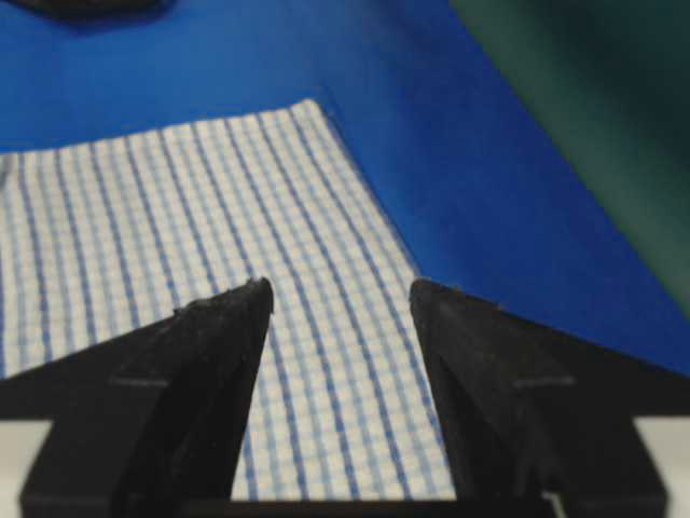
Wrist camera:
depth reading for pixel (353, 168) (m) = 0.554
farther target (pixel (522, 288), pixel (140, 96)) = pixel (140, 96)
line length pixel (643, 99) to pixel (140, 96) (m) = 0.410
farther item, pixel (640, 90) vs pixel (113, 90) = pixel (113, 90)
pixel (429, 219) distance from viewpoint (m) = 0.518
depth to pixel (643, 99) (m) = 0.486
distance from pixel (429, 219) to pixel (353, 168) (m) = 0.080
